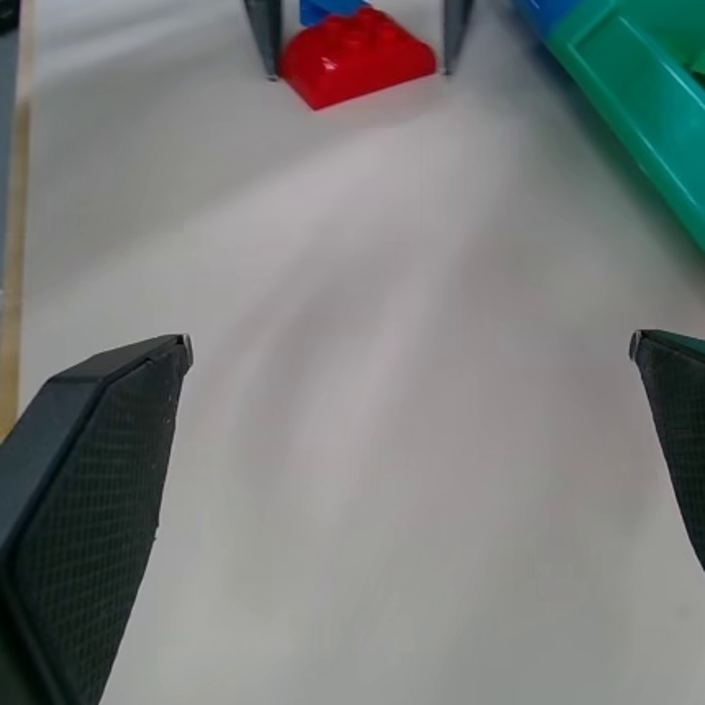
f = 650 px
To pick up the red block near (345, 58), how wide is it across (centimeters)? Somewhere near 3 centimeters.
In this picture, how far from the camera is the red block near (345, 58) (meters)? Maybe 0.26 meters.
